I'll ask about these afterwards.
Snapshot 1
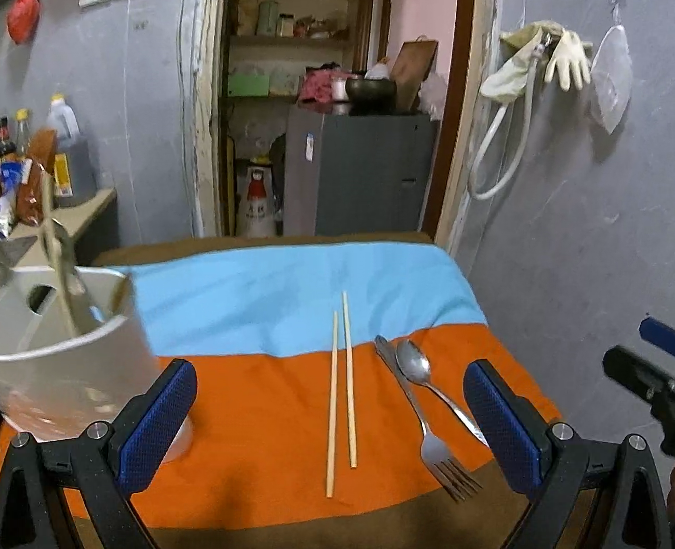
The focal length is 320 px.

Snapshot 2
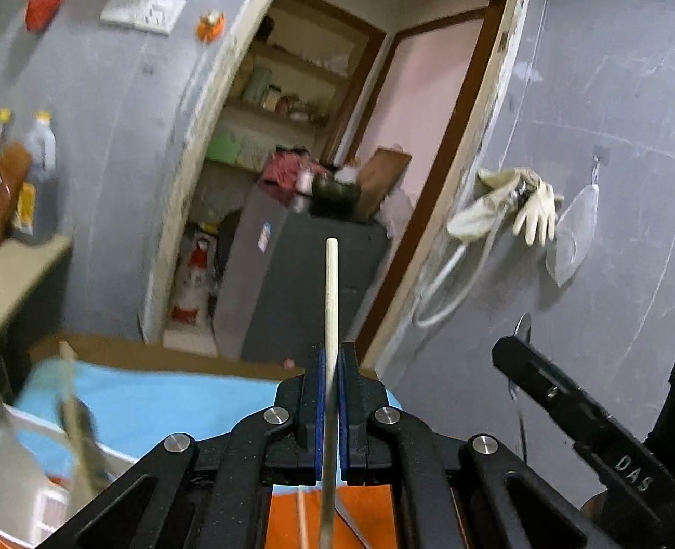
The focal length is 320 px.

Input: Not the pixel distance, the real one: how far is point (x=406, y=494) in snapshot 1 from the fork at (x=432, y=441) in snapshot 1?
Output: ~5.3 cm
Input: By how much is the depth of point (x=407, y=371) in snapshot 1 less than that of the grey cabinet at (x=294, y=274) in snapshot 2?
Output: 92.4 cm
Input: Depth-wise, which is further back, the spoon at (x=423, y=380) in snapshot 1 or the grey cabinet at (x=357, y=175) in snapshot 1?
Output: the grey cabinet
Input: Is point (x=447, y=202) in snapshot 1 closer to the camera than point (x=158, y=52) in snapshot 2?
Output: no
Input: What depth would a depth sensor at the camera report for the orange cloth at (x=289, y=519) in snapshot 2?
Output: ~23.9 cm
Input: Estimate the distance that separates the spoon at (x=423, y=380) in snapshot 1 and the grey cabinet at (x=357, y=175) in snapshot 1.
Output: ~100.4 cm
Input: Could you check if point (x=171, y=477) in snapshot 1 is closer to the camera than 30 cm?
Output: yes
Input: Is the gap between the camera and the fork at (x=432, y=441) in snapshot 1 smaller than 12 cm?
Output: no
